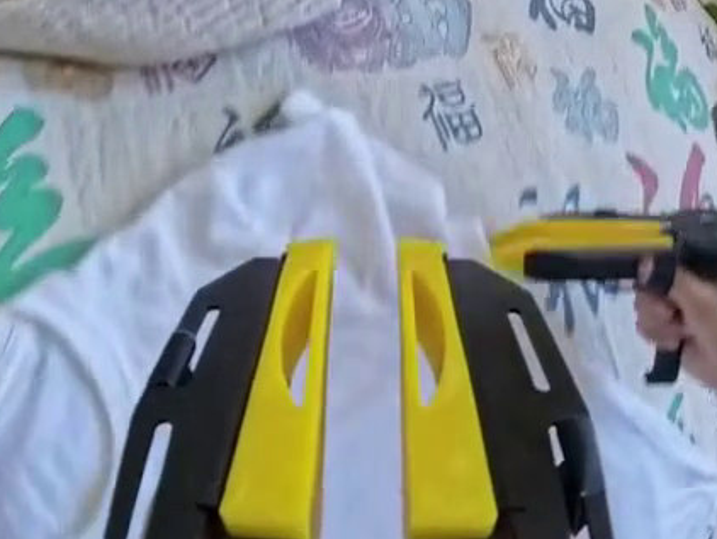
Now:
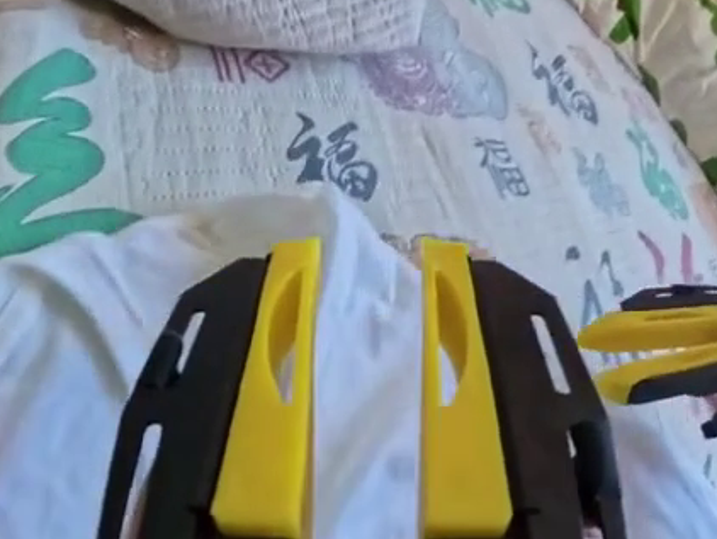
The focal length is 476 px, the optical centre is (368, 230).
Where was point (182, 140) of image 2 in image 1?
[121, 165]
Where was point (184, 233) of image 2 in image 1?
[129, 249]
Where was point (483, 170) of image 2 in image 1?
[426, 123]
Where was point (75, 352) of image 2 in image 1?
[60, 363]
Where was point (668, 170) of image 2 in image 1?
[690, 69]
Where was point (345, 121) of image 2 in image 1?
[271, 105]
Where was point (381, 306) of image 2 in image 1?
hidden
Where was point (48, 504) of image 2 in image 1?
[61, 456]
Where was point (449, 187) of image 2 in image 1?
[382, 150]
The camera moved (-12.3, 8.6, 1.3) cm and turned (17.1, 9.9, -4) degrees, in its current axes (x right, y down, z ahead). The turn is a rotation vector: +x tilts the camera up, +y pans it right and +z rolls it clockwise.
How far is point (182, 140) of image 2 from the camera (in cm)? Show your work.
Same point in image 1: (121, 165)
Lens distortion: too large to triangulate
Depth ~ 28.2 cm
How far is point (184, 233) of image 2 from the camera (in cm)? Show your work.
Same point in image 1: (129, 249)
Lens distortion: too large to triangulate
Depth ~ 25.5 cm
